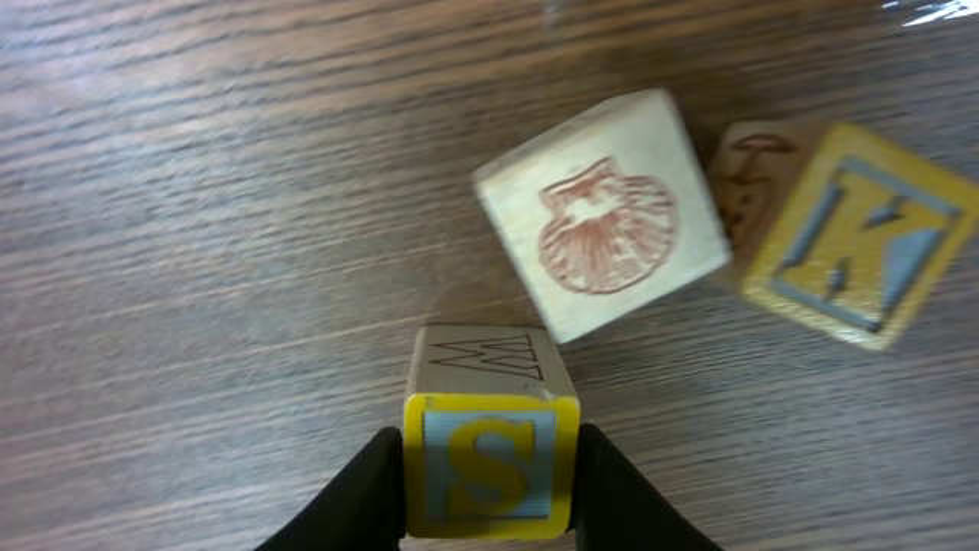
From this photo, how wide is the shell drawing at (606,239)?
2.2 centimetres.
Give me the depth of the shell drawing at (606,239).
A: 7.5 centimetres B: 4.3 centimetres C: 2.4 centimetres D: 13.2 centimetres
A: 7.5 centimetres
